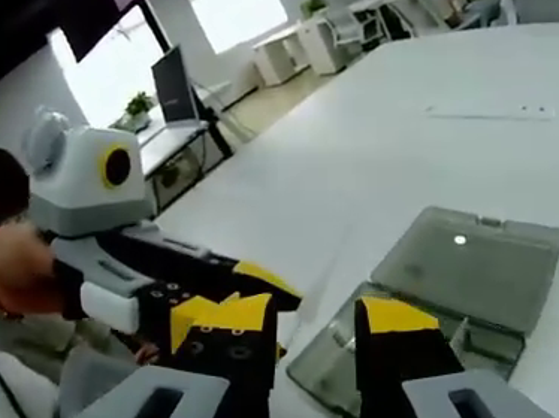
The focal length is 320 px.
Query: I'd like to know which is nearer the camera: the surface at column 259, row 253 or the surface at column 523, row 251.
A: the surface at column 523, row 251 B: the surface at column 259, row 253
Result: A
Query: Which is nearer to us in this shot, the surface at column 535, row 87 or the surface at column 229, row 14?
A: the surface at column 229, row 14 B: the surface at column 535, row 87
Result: B
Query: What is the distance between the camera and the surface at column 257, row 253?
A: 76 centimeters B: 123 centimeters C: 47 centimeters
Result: C
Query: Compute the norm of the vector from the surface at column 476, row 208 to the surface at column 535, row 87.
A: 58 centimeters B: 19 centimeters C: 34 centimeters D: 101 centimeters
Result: C
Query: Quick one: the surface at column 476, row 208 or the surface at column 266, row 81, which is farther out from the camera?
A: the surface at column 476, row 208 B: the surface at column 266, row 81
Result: B
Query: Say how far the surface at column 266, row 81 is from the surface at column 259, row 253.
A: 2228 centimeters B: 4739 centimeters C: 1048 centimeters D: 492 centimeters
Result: D
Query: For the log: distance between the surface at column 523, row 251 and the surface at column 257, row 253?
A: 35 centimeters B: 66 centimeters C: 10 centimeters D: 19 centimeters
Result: A
